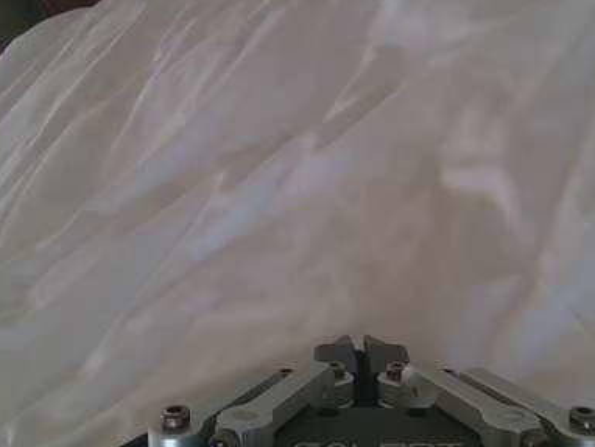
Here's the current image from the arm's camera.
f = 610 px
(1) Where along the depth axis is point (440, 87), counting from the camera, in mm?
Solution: 348 millimeters
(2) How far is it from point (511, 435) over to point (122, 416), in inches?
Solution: 7.9 inches
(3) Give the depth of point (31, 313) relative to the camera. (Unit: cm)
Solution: 37.5 centimeters
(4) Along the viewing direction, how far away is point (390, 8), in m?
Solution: 0.492 meters
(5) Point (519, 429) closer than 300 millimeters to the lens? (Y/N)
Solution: Y
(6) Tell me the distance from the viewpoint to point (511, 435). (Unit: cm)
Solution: 12.5 centimeters
